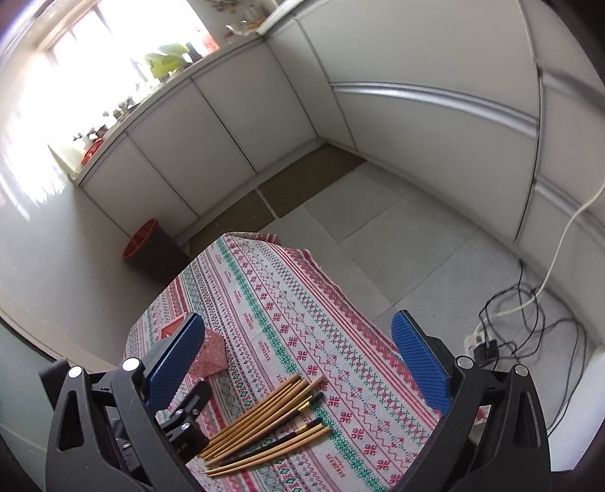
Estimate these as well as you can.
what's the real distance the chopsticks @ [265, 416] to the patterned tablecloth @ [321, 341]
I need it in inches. 6 in
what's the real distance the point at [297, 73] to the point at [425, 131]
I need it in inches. 27 in
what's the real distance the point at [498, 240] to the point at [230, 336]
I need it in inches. 29 in
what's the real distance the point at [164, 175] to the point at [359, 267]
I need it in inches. 40 in
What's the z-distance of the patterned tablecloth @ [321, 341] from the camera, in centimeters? 32 cm
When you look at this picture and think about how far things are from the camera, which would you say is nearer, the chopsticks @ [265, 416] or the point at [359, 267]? The chopsticks @ [265, 416]
